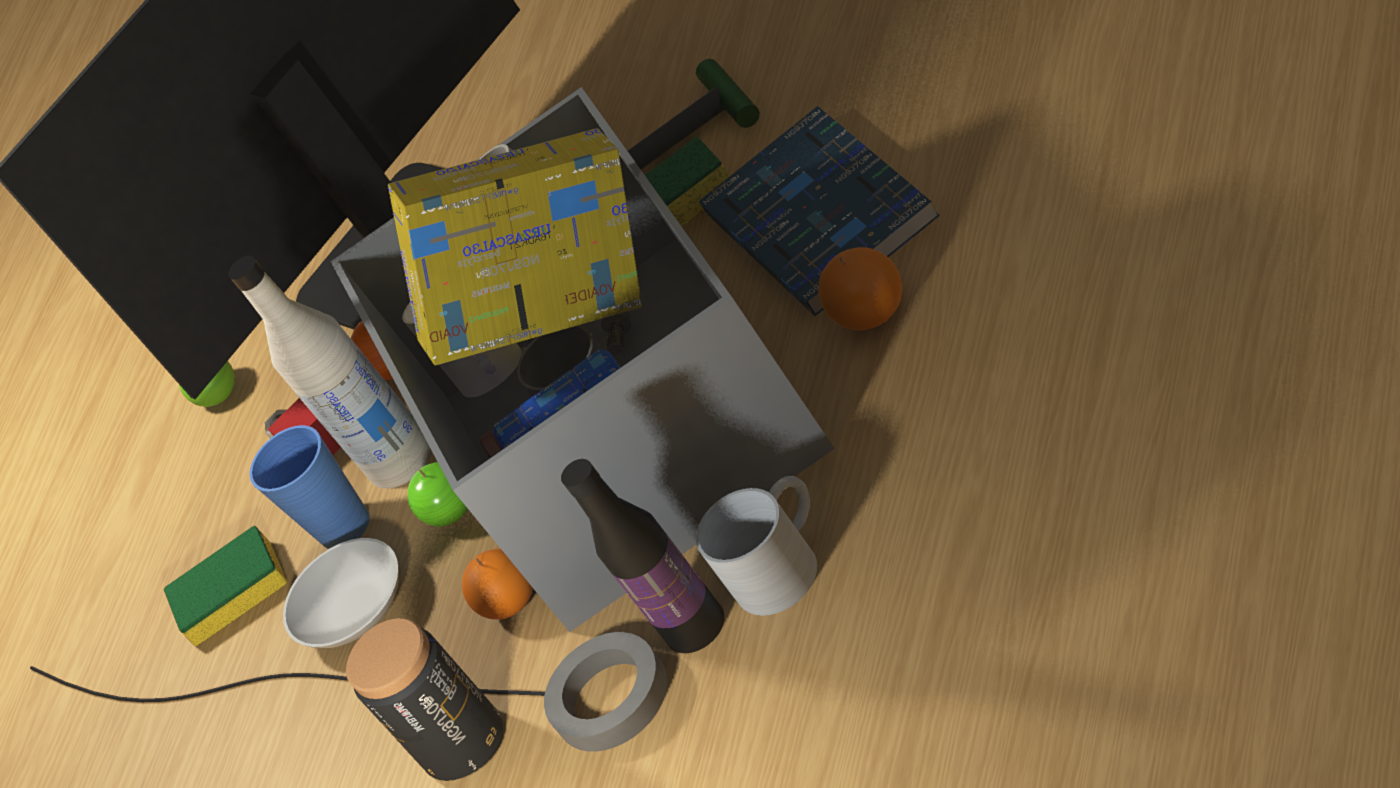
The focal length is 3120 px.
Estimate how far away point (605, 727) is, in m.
2.77
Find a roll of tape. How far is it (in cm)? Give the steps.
Location: (626, 712)
Opposite edges: (558, 731), (653, 652)
Span in the image = sqrt((653 - 558)**2 + (731 - 652)**2) = 124 px
Actual span ~ 11.1 cm
Depth = focal length * actual span / span in the image = 3120 * 11.1 / 124 = 279.3 cm
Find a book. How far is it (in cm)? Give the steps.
Location: (816, 204)
Opposite edges: (755, 259), (880, 159)
Span in the image = sqrt((880 - 755)**2 + (259 - 159)**2) = 160 px
Actual span ~ 16.0 cm
Depth = focal length * actual span / span in the image = 3120 * 16.0 / 160 = 312.0 cm
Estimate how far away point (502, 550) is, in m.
2.82
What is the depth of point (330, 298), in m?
3.39
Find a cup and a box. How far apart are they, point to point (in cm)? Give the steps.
Cup: pixel (309, 486), depth ~ 305.2 cm
Box: pixel (516, 245), depth ~ 288.4 cm
Gap in the image plane ~ 31.2 cm
Depth gap = 305.2 - 288.4 = 16.8 cm
Straight-line distance = sqrt(gap in the image plane**2 + depth gap**2) = sqrt(31.2**2 + 16.8**2) = 35.4 cm
